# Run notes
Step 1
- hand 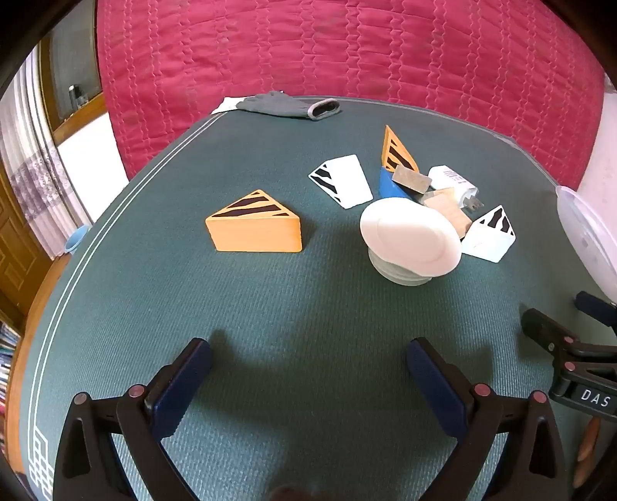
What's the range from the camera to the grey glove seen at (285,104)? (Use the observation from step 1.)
Depth: 32.9 centimetres.

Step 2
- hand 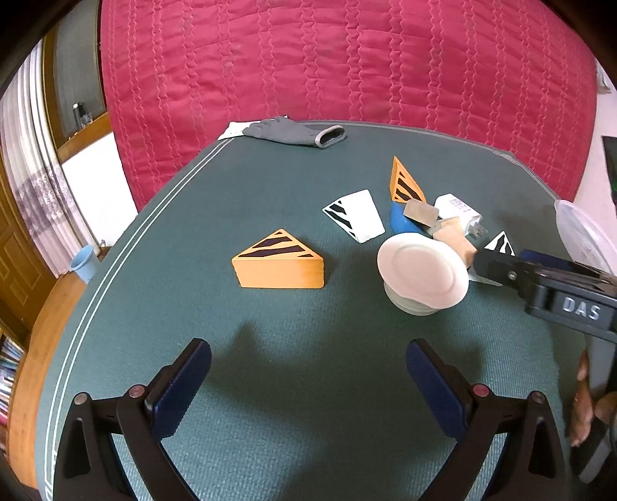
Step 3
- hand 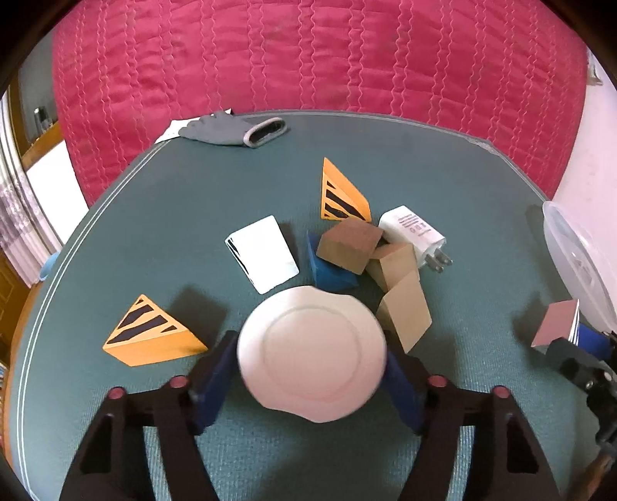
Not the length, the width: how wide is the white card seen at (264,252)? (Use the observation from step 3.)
Close to 3.2 centimetres.

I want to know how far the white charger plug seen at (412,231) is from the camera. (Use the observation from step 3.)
Somewhere near 14.9 centimetres.

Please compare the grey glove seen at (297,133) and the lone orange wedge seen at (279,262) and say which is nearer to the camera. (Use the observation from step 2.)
The lone orange wedge, by the look of it.

